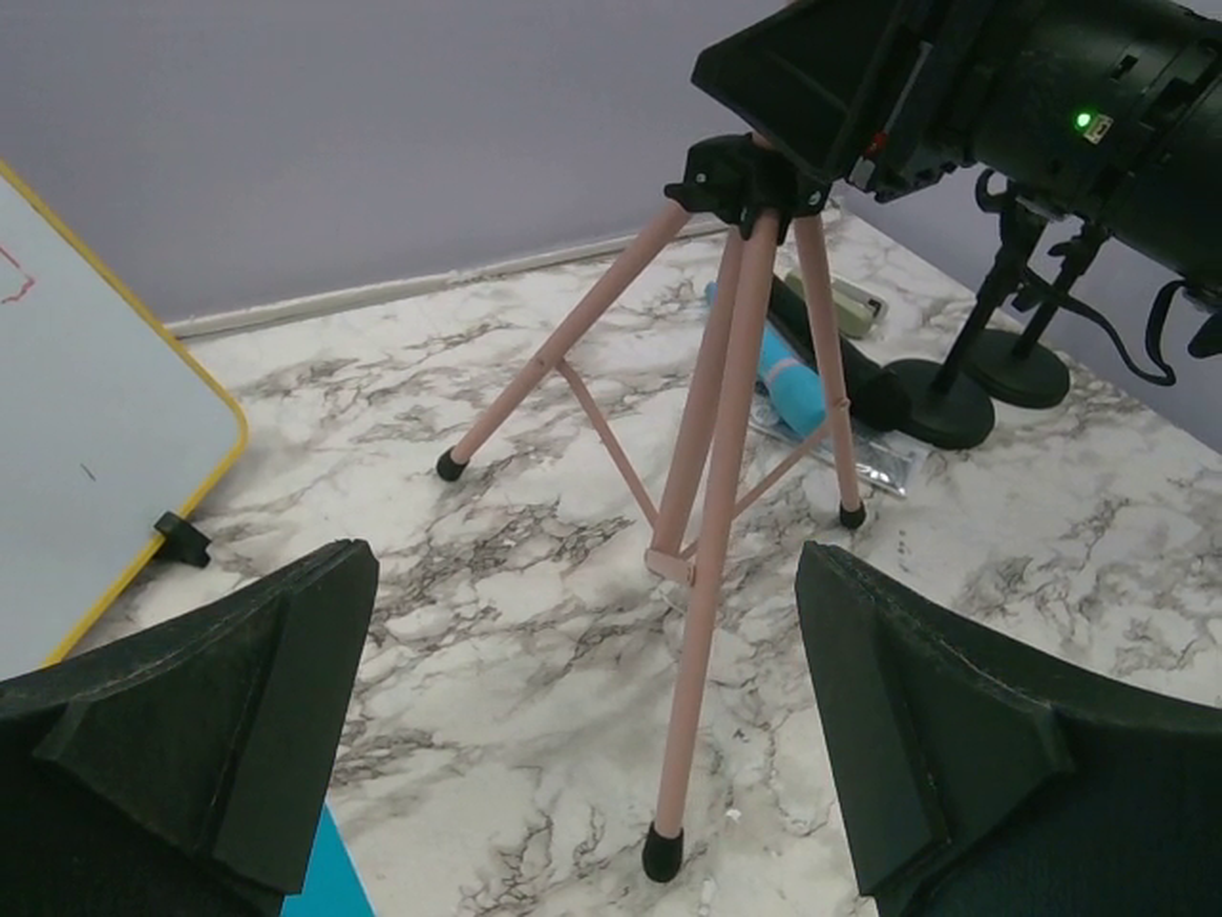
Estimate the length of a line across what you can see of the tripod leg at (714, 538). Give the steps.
Physical size ≈ 31.1 cm
Opposite edges: (658, 879), (769, 210)
Apparent size = √((769 − 658)² + (879 − 210)²) = 678 px
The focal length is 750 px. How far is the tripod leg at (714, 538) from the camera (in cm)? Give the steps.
Distance from the camera = focal length × physical size / apparent size = 750 × 31.1 / 678 = 34.4 cm
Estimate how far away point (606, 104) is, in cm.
72.5
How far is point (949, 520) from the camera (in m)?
0.59
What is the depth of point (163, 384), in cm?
46.8
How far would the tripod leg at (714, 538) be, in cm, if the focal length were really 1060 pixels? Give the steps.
Distance from the camera = focal length × physical size / apparent size = 1060 × 31.1 / 678 = 48.6 cm
